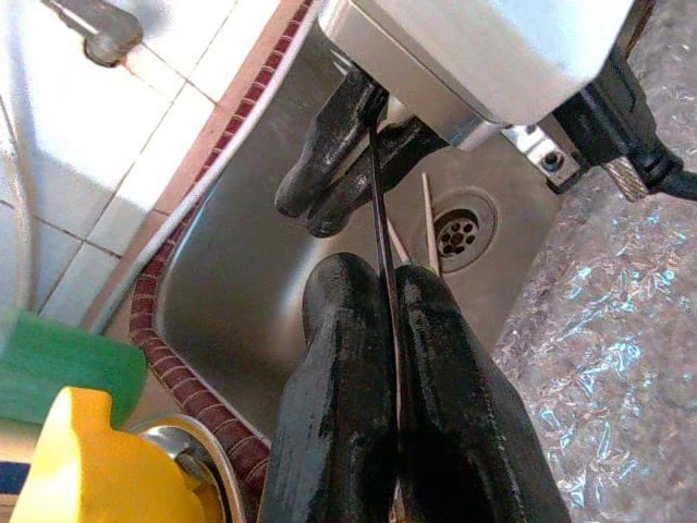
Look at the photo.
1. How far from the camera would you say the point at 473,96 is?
85 mm
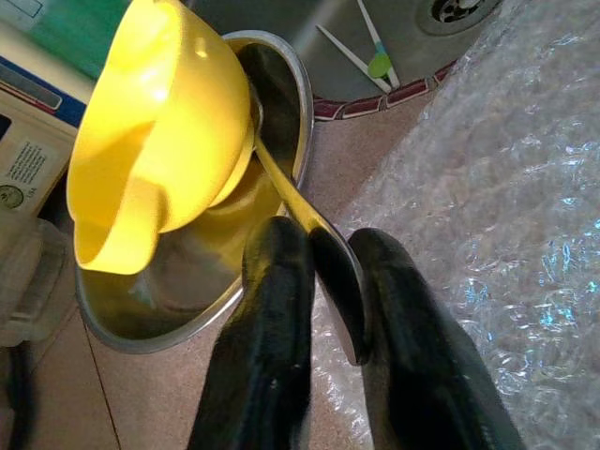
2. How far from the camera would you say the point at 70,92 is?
261 mm
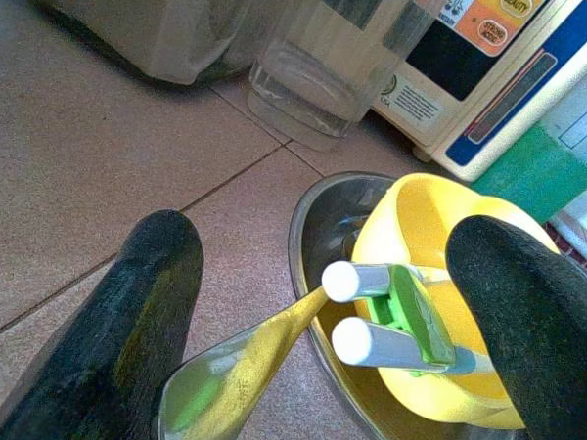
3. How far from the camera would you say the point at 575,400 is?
60 mm
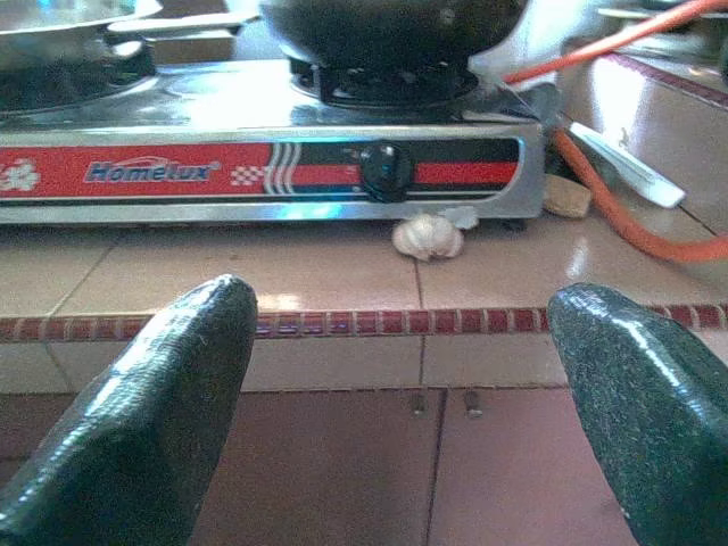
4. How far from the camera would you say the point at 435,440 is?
489 mm
